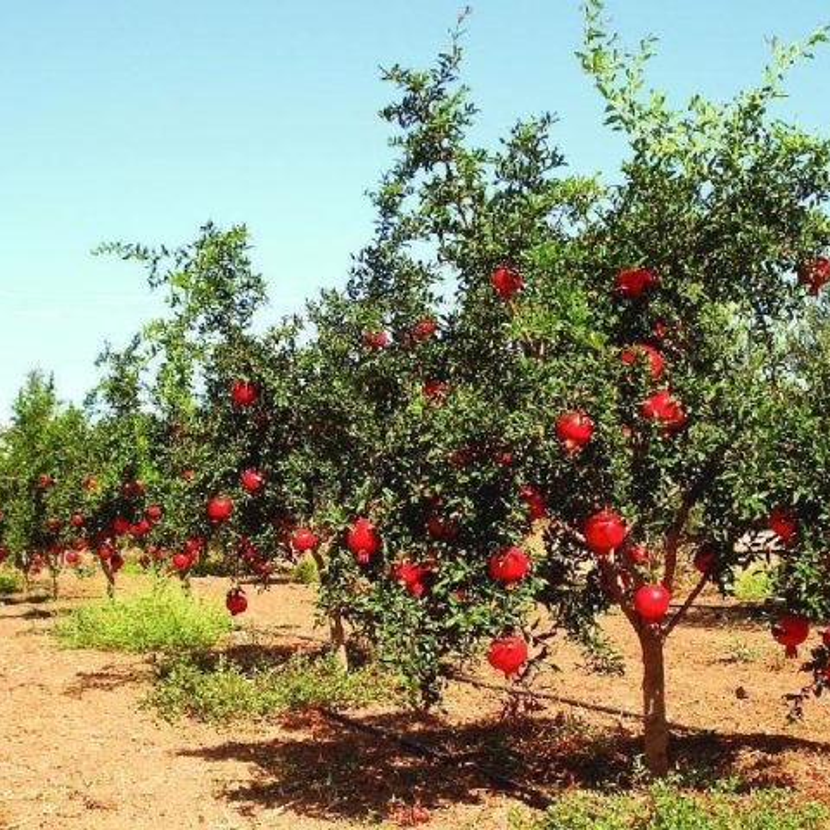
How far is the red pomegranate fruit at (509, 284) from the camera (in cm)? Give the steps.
Endpoints: (490, 281), (523, 281)
Physical size ≈ 23.7 cm
Size in pixels = 523 − 490 = 33 px
Focal length ≈ 990 px
Distance = focal length × physical size ÷ size in pixels = 990 × 23.7 ÷ 33 = 711.0 cm
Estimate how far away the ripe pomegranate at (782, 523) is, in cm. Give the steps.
Endpoints: (783, 507), (783, 543)
Physical size ≈ 22.3 cm
Size in pixels = 543 − 507 = 36 px
Distance = focal length × physical size ÷ size in pixels = 990 × 22.3 ÷ 36 = 613.2 cm
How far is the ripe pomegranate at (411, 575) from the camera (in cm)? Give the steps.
Endpoints: (392, 572), (431, 572)
Physical size ≈ 26.6 cm
Size in pixels = 431 − 392 = 39 px
Distance = focal length × physical size ÷ size in pixels = 990 × 26.6 ÷ 39 = 675.2 cm
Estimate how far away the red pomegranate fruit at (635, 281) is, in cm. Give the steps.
Endpoints: (615, 282), (656, 282)
Physical size ≈ 27.0 cm
Size in pixels = 656 − 615 = 41 px
Distance = focal length × physical size ÷ size in pixels = 990 × 27.0 ÷ 41 = 652.0 cm
